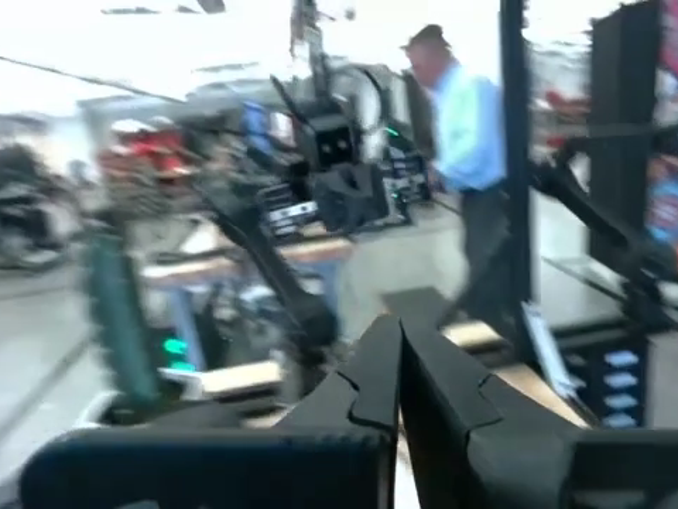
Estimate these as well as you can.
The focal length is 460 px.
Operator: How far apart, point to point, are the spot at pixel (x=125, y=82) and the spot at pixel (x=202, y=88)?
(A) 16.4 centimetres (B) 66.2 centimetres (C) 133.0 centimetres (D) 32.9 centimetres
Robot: B
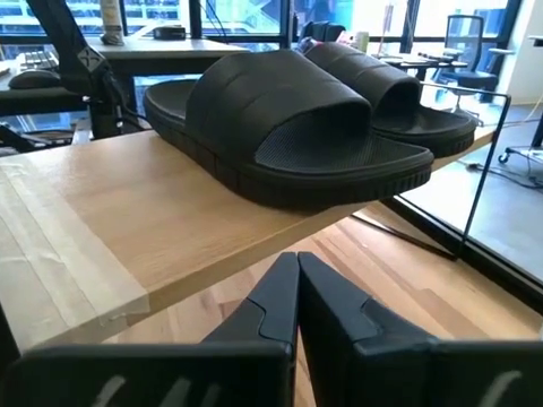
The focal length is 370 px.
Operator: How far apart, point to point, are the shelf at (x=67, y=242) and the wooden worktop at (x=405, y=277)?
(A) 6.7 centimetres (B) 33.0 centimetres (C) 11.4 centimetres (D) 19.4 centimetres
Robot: B
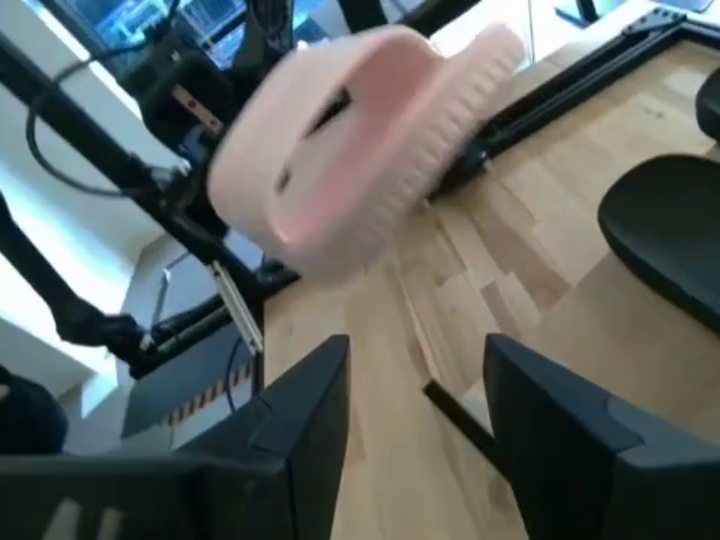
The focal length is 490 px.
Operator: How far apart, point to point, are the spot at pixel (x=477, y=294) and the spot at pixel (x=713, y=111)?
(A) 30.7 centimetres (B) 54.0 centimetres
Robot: A
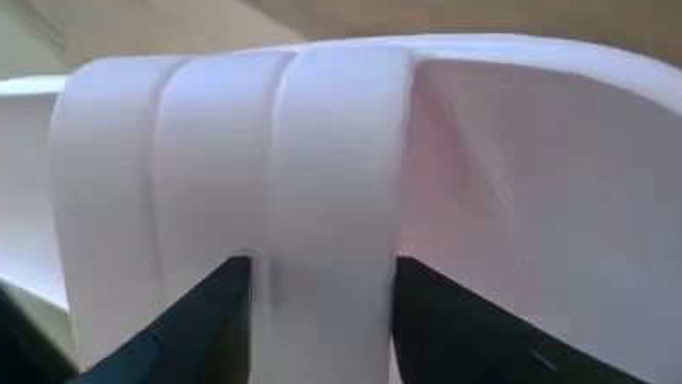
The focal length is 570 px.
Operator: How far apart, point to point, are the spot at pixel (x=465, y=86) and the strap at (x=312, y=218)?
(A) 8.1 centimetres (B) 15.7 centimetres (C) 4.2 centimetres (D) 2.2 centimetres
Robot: C
